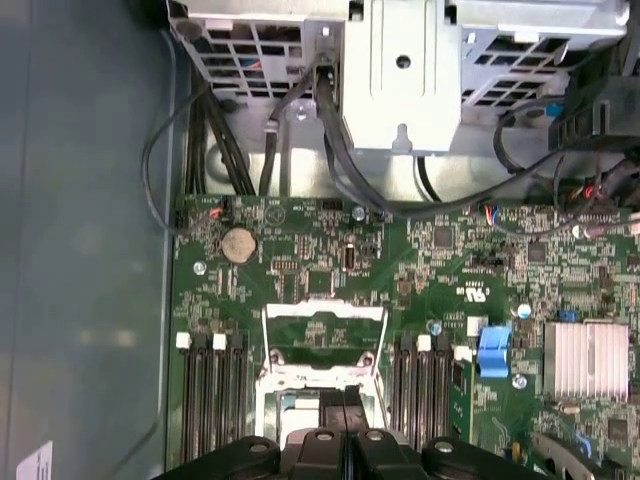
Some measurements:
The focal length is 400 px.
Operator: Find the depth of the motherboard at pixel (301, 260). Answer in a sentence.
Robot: From the lens, the motherboard at pixel (301, 260) is about 239 mm away.
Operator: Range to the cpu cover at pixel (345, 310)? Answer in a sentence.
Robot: The distance between the lens and the cpu cover at pixel (345, 310) is 238 mm.
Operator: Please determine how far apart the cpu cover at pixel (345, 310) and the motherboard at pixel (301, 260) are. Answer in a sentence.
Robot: The Euclidean distance from the cpu cover at pixel (345, 310) to the motherboard at pixel (301, 260) measures 40 mm.
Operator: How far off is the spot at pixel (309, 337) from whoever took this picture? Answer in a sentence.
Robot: The camera sees the spot at pixel (309, 337) at a depth of 237 mm.
